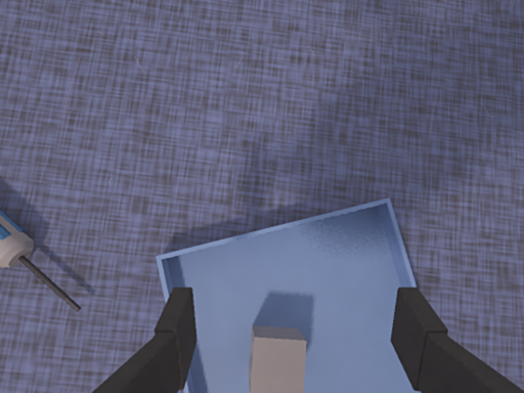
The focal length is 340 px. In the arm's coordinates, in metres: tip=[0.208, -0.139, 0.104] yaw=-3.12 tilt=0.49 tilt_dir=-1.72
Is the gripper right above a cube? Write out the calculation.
Cube: pixel (276, 360)
Where the gripper would land: (272, 289)
Offset right in the image ≈ -0.001 m
Offset up in the image ≈ -0.032 m
Image right, in the arm's axes = (cos(yaw), sin(yaw)) = (cos(-3.12), sin(-3.12)) = (-1.000, -0.022)
Image up, in the arm's axes = (-sin(yaw), cos(yaw)) = (0.022, -1.000)
Move = offset right × image right + offset up × image up = -0.001 × (-1.000, -0.022) + (-0.032) × (0.022, -1.000) = (0.000, 0.032) m
New position = tip + move = (0.208, -0.139) + (0.000, 0.032) = (0.208, -0.107) m
Length of the move = √(0.000² + 0.032²) = 0.032 m
Lined up (within 0.02 m)? 0.032 ≥ 0.02, so no
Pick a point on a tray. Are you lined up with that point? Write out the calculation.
Tray: pixel (301, 292)
Where the gripper would land: (272, 289)
Offset right in the image ≈ 0.018 m
Offset up in the image ≈ -0.001 m
Image right, in the arm's axes = (cos(yaw), sin(yaw)) = (cos(-3.12), sin(-3.12)) = (-1.000, -0.022)
Image up, in the arm's axes = (-sin(yaw), cos(yaw)) = (0.022, -1.000)
Move = offset right × image right + offset up × image up = 0.018 × (-1.000, -0.022) + (-0.001) × (0.022, -1.000) = (-0.018, 0.001) m
New position = tip + move = (0.208, -0.139) + (-0.018, 0.001) = (0.190, -0.138) m
Length of the move = √((-0.018)² + 0.001²) = 0.018 m
Lined up (within 0.02 m)? 0.018 < 0.02, so yes
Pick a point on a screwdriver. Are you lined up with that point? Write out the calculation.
Screwdriver: pixel (20, 250)
Where the gripper would land: (272, 289)
Offset right in the image ≈ -0.141 m
Offset up in the image ≈ 0.025 m
Image right, in the arm's axes = (cos(yaw), sin(yaw)) = (cos(-3.12), sin(-3.12)) = (-1.000, -0.022)
Image up, in the arm's axes = (-sin(yaw), cos(yaw)) = (0.022, -1.000)
Move = offset right × image right + offset up × image up = -0.141 × (-1.000, -0.022) + 0.025 × (0.022, -1.000) = (0.142, -0.022) m
New position = tip + move = (0.208, -0.139) + (0.142, -0.022) = (0.350, -0.161) m
Length of the move = √(0.142² + (-0.022)²) = 0.144 m
Lined up (within 0.02 m)? 0.144 ≥ 0.02, so no
